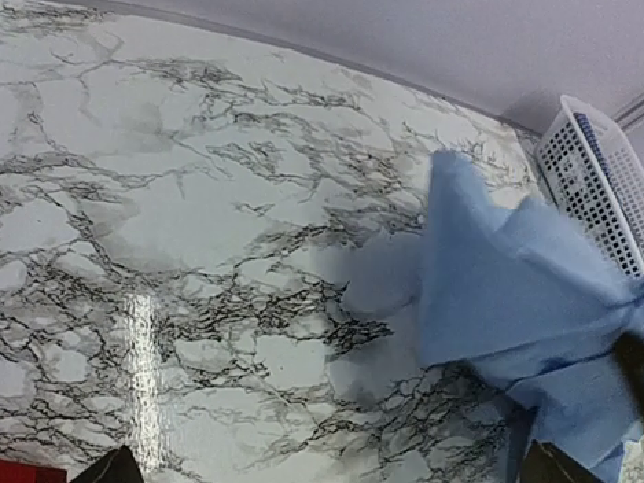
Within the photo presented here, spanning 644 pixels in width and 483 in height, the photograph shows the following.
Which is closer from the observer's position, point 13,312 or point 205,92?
point 13,312

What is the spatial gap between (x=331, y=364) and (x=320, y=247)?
0.099 meters

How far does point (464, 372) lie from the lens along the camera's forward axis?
408 mm

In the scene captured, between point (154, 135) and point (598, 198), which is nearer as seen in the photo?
point (154, 135)

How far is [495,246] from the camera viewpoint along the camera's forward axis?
0.252m

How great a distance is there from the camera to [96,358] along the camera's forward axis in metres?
0.263

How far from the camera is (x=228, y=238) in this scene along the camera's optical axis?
350mm

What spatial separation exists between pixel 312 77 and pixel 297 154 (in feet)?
0.389

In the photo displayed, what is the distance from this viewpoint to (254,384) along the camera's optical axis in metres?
0.309

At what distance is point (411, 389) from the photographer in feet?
1.218

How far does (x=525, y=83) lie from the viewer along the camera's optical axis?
2.099 ft

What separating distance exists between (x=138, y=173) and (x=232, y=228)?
0.086 m

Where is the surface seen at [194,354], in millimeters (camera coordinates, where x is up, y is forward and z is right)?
(-76, 297, -86)

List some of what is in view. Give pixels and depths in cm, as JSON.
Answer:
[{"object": "blue shirt", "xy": [525, 292], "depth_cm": 24.0}]

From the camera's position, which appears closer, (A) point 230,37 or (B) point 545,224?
(B) point 545,224

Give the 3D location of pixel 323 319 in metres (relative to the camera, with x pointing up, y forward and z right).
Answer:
(-0.061, 0.360, 0.001)

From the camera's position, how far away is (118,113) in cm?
34.6

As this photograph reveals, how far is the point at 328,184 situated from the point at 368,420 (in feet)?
0.696
